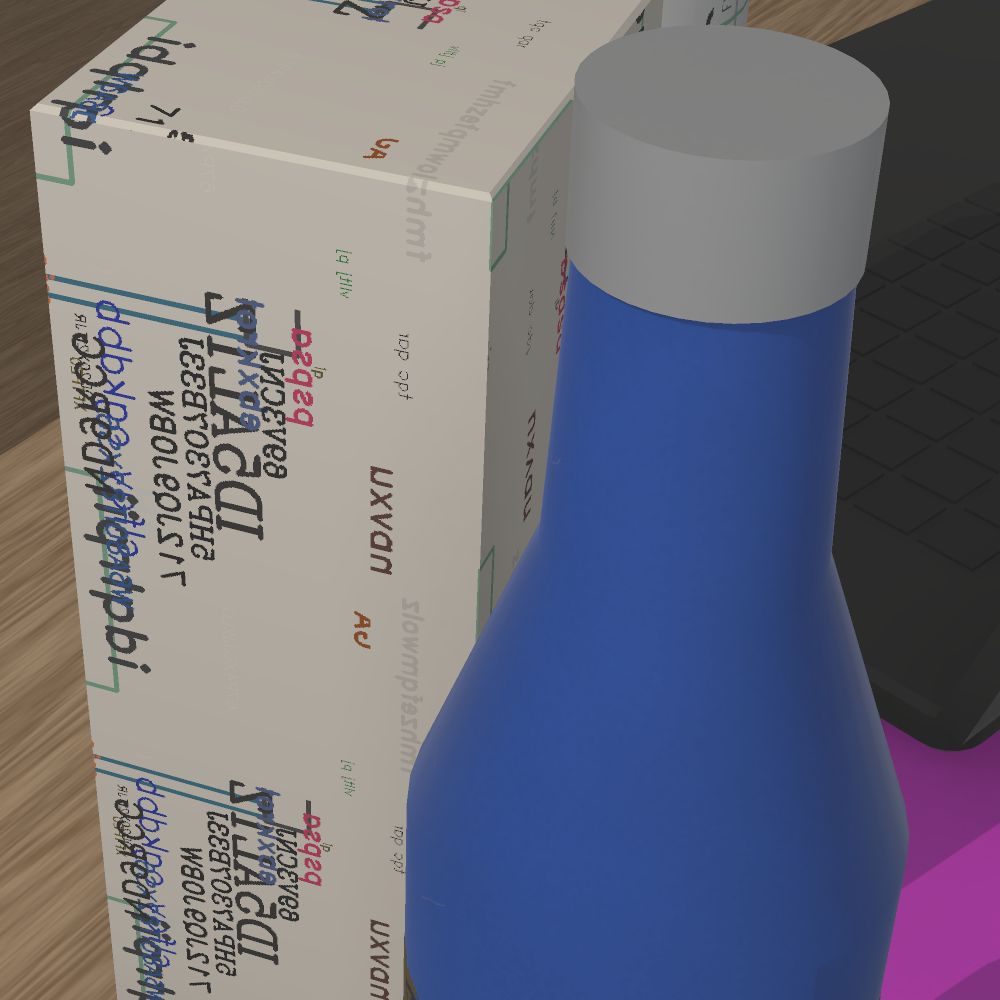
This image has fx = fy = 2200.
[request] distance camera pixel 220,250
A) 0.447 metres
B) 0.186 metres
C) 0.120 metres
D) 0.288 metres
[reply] D
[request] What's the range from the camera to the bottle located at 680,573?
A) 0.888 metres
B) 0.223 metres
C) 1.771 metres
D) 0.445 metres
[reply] B
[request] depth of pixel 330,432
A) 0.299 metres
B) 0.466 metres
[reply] A
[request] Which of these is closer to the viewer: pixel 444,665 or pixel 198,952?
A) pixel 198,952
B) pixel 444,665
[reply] B
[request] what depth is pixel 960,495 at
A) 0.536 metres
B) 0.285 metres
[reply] A
